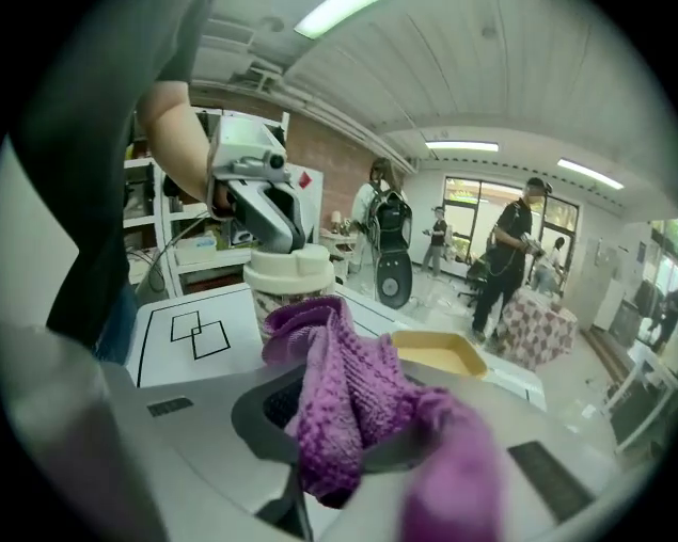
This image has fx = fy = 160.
lens-to-surface at (435, 282) distance: 3.46 meters
lens-to-surface at (431, 204) distance: 4.19 meters
lens-to-surface at (328, 152) distance: 2.56 meters
